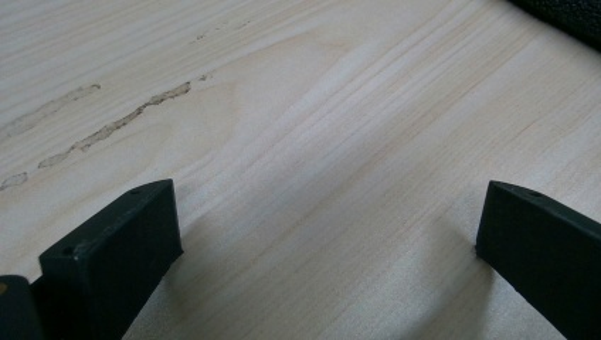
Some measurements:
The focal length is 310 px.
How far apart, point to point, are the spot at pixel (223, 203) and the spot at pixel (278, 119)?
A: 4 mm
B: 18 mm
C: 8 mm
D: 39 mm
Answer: D: 39 mm
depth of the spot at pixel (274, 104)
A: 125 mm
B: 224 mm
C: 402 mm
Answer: A: 125 mm
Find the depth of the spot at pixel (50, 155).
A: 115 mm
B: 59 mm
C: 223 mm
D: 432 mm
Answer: A: 115 mm
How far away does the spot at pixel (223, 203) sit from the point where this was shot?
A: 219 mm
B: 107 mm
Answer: B: 107 mm
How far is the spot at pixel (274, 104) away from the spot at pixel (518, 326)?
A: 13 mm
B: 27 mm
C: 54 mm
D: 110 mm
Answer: D: 110 mm
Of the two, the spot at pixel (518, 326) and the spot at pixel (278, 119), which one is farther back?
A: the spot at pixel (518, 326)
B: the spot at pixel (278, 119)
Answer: B: the spot at pixel (278, 119)
